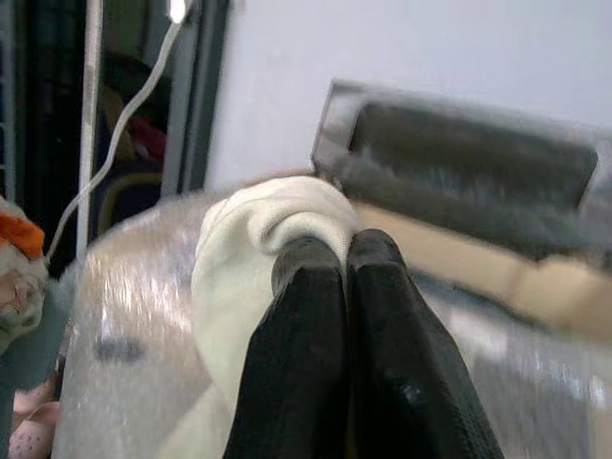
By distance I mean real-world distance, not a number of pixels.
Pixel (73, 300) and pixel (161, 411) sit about 14 cm from each other.
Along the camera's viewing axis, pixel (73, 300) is 36 cm out.
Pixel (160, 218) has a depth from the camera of 36 cm.
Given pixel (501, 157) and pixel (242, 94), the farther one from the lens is pixel (242, 94).
